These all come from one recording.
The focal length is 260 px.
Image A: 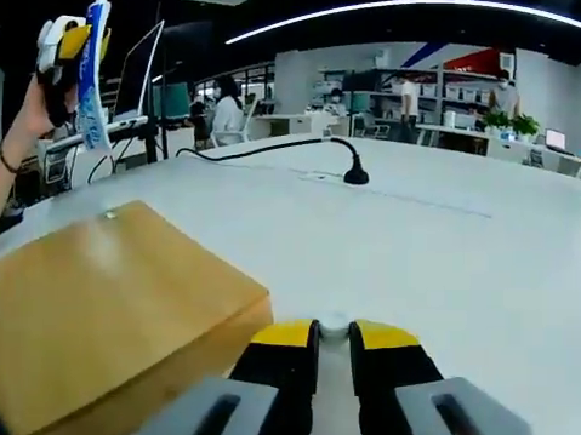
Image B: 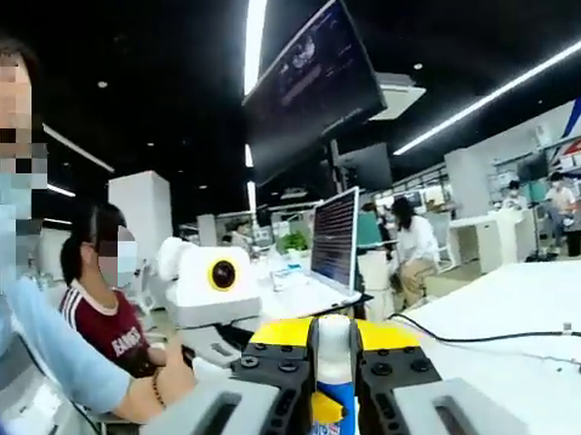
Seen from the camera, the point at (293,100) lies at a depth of 69.7 cm.
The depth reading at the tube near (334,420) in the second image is 9.3 cm.
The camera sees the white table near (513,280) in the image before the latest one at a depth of 13.5 cm.
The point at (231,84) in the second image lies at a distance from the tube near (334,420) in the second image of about 333.4 cm.
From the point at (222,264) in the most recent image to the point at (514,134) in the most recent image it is 583.3 cm.
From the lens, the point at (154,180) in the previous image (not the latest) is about 46.5 cm away.
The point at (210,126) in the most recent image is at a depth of 372.9 cm.
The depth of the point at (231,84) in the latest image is 283.1 cm.
